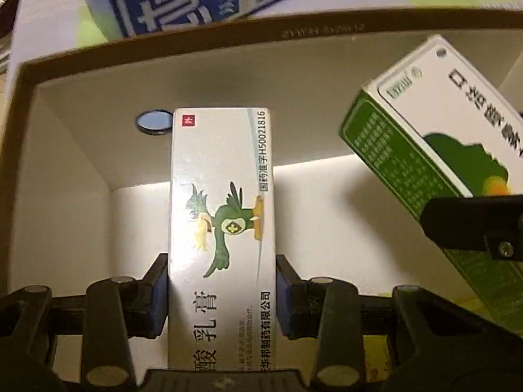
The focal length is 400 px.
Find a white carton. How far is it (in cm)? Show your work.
Pixel: (223, 202)
Endpoints: (170, 238), (274, 239)
Size in the image = sqrt((274 - 170)^2 + (239 - 238)^2) = 104 px
True size ≈ 3.4 cm
Distance = focal length * true size / size in the image = 400 * 3.4 / 104 = 13.1 cm
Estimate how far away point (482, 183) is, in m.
0.11
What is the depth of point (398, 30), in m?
0.14
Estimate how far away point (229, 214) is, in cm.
13.0
